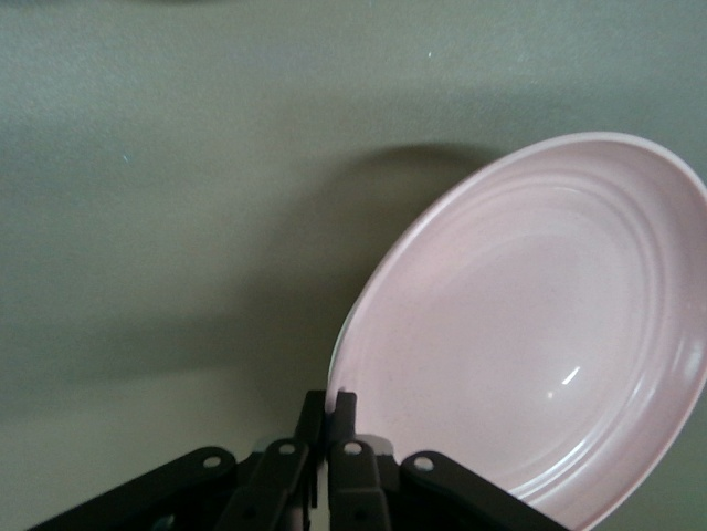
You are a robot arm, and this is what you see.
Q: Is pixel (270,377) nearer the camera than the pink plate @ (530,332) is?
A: no
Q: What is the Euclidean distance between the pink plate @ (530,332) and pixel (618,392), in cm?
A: 6.1 cm
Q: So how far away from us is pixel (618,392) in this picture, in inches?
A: 8.1 in
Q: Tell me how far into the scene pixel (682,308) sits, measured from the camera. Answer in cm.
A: 18.9 cm
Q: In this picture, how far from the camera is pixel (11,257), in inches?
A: 7.4 in
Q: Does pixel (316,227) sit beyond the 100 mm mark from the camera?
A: yes
